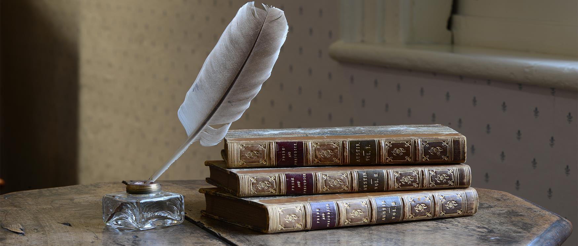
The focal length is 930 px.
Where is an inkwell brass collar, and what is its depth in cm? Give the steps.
Location: (141, 187)
Endpoints: (122, 182), (160, 188)
Size in the image = √((160 - 122)² + (188 - 182)²) = 38 px
Actual size ≈ 2.6 cm
Depth = focal length · actual size / size in the image = 930 · 2.6 / 38 = 63.6 cm
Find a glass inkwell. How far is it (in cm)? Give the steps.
Location: (143, 207)
Endpoints: (102, 208), (184, 206)
Size in the image = √((184 - 102)² + (208 - 206)²) = 82 px
Actual size ≈ 5.7 cm
Depth = focal length · actual size / size in the image = 930 · 5.7 / 82 = 64.6 cm
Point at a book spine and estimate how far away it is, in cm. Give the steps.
Location: (344, 152)
Endpoints: (226, 154), (464, 150)
Size in the image = √((464 - 226)² + (154 - 150)²) = 238 px
Actual size ≈ 17.0 cm
Depth = focal length · actual size / size in the image = 930 · 17.0 / 238 = 66.4 cm
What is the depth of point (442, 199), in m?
0.675
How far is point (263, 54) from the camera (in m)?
0.625
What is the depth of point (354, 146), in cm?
66.7
